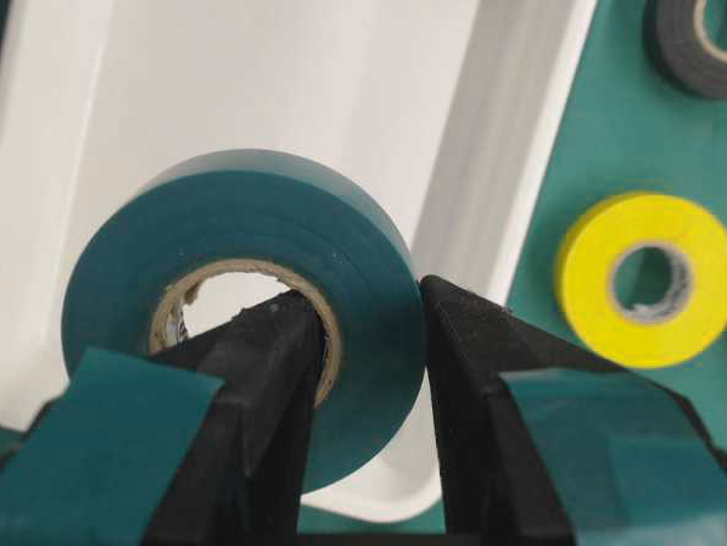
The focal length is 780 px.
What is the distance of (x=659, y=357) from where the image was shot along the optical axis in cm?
33.9

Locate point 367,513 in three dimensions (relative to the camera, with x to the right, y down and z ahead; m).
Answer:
(0.002, 0.104, 0.336)

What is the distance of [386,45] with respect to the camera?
33.9cm

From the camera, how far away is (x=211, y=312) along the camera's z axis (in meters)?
0.36

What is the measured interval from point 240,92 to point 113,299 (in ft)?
0.70

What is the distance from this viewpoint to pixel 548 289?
1.165 ft

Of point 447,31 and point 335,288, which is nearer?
point 335,288

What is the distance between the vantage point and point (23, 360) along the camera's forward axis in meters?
0.34

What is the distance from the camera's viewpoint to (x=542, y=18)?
324 mm

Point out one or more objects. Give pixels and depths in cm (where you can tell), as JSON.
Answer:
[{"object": "white case", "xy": [518, 140], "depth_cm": 32.3}, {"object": "tape", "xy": [244, 302]}]

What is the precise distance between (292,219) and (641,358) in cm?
24.3

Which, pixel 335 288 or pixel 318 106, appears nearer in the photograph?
pixel 335 288

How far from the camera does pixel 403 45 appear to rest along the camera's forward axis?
33.9cm

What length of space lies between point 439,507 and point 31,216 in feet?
0.75

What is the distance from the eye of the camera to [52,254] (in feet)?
1.15

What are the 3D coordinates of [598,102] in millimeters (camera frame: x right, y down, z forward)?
(103, -75, 340)

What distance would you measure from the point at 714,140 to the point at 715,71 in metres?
0.04
